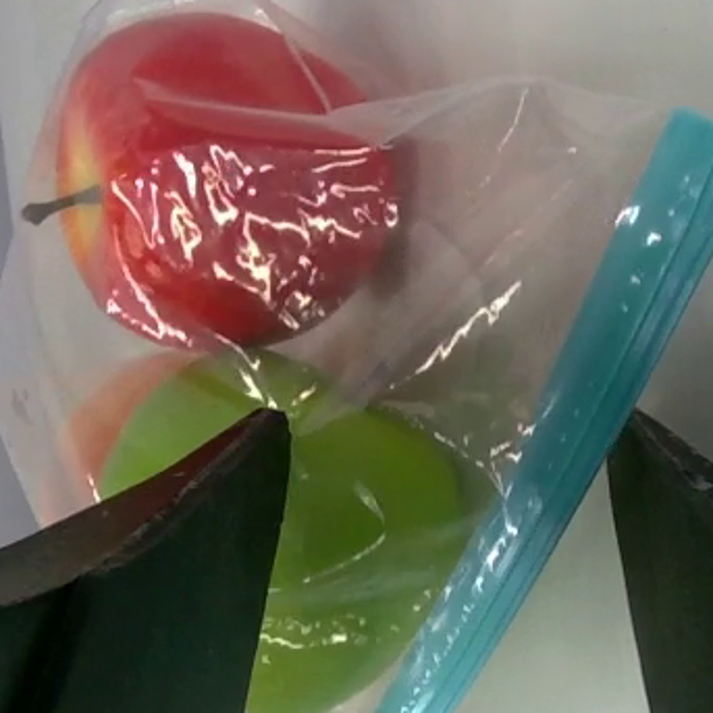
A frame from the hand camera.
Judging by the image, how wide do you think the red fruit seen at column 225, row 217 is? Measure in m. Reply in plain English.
The physical width of the red fruit seen at column 225, row 217 comes out to 0.080 m.
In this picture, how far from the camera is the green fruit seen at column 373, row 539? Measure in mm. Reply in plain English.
The camera is separated from the green fruit seen at column 373, row 539 by 150 mm.
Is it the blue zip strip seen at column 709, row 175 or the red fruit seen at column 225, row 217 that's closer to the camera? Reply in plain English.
Of the blue zip strip seen at column 709, row 175 and the red fruit seen at column 225, row 217, the camera is closer to the blue zip strip.
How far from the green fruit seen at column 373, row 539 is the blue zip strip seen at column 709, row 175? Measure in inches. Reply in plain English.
Measured in 3D, the distance from the blue zip strip seen at column 709, row 175 to the green fruit seen at column 373, row 539 is 3.5 in.
